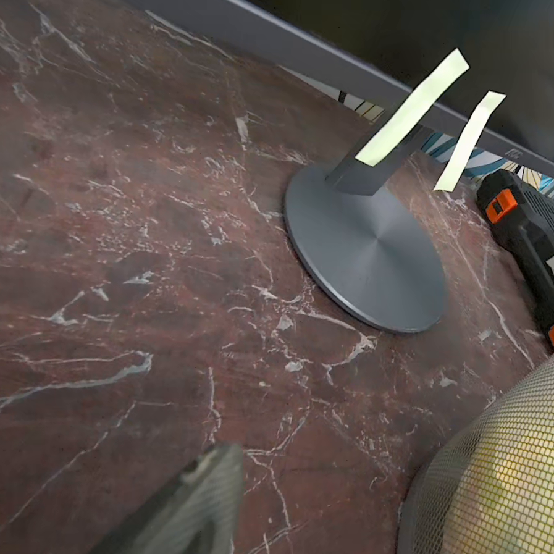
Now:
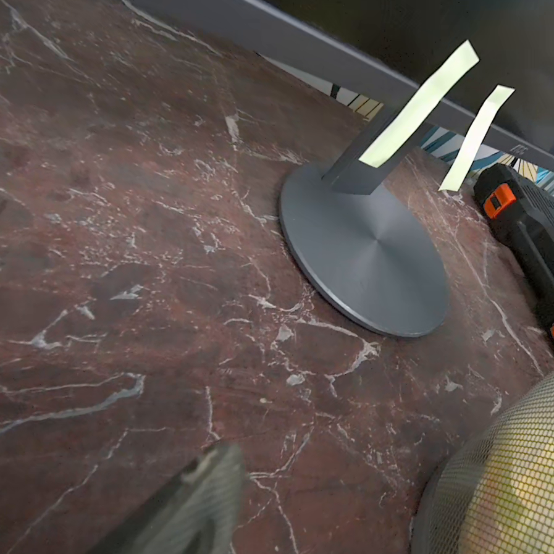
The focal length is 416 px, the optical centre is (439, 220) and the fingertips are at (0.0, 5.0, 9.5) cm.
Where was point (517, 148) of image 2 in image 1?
[511, 152]
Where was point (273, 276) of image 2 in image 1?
[276, 269]
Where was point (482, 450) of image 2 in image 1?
[471, 443]
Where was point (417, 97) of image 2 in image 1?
[410, 101]
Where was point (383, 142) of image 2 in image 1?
[377, 142]
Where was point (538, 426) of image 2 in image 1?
[522, 414]
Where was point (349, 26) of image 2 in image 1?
[347, 33]
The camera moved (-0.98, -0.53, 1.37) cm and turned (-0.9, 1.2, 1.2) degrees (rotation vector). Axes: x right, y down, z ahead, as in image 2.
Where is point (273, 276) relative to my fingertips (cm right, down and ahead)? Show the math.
In image 1: (276, 269)
Lens distortion: small, but non-square pixels can throw off triangulation
Depth ≈ 31.1 cm
Right of the camera ≈ -12.4 cm
Down from the camera ≈ 3.9 cm
Offset = (right, down, depth) − fingertips = (-12.4, 3.9, 31.1) − (0.0, 5.0, 9.5) = (-12.4, -1.1, 21.6) cm
Between the fingers? no
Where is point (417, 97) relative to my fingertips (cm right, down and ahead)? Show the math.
In image 1: (410, 101)
Lens distortion: small
With the camera's turn undone = (410, 101) rotated by (0.9, -1.2, -1.2) degrees = (399, 94)
Shift in x = 399 − 417 = -18 px
Pixels from centre = 399 − 439 = -40 px
Depth = (focal length × move right − pixels from centre × move ahead) / shift = (416 × (-0.98) − (-40) × 1.37) / (-18) = (-407.68 − (-54.8)) / (-18) = -352.88 / (-18) = 19.6 cm
Right of the camera ≈ -1.0 cm
Down from the camera ≈ -5.4 cm
Offset = (right, down, depth) − fingertips = (-1.0, -5.4, 19.6) − (0.0, 5.0, 9.5) = (-1.0, -10.4, 10.1) cm
Between the fingers? no
